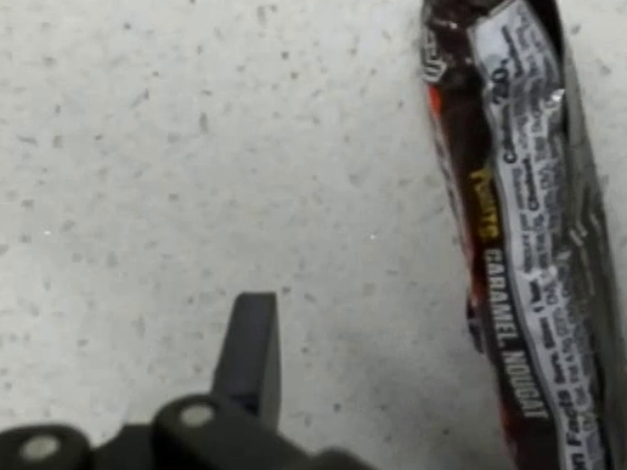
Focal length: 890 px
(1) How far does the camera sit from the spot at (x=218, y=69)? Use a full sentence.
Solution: The spot at (x=218, y=69) has a depth from the camera of 7.9 in.
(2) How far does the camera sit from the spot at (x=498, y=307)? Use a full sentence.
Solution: The spot at (x=498, y=307) has a depth from the camera of 7.2 in.
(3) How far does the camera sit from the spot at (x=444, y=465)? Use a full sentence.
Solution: The spot at (x=444, y=465) has a depth from the camera of 8.7 in.
